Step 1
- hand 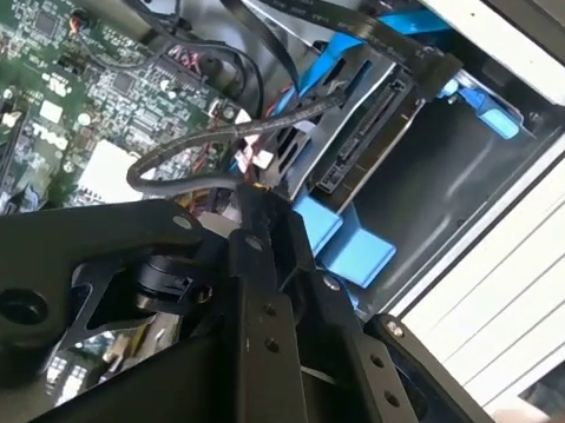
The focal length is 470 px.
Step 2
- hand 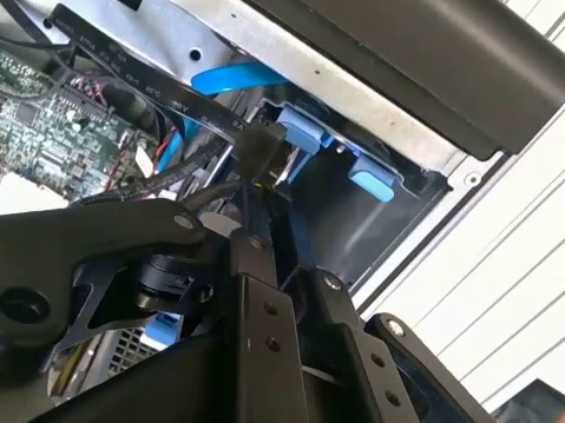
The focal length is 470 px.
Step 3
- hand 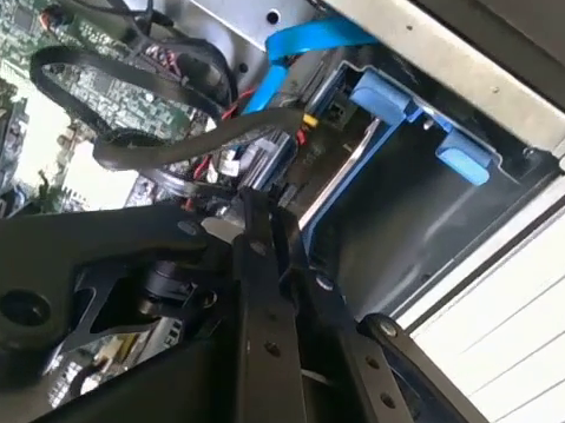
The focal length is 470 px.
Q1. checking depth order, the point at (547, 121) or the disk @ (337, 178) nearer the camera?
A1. the point at (547, 121)

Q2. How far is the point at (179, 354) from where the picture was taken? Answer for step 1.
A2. 8.1 centimeters

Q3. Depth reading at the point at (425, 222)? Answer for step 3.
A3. 20.2 centimeters

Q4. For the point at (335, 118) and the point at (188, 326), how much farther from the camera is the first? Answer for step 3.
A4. 4.6 centimeters

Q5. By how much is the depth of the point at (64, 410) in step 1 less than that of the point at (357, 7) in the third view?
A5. 5.9 centimeters

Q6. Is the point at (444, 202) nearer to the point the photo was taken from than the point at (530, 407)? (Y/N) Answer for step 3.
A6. Y

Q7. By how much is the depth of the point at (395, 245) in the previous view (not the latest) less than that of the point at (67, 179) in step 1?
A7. 16.8 centimeters

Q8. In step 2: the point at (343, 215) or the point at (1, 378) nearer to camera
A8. the point at (1, 378)

